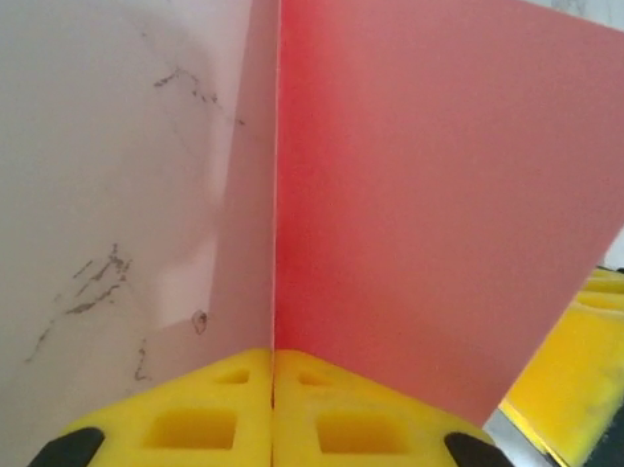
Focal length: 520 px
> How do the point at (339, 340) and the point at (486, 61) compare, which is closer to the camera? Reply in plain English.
I'd say the point at (486, 61).
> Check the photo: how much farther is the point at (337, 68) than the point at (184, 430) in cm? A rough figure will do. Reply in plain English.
Approximately 3 cm.
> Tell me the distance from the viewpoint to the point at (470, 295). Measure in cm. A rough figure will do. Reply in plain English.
Close to 10 cm.
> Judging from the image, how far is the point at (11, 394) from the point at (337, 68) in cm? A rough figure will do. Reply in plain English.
Close to 8 cm.
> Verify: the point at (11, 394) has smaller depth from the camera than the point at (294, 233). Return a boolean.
true
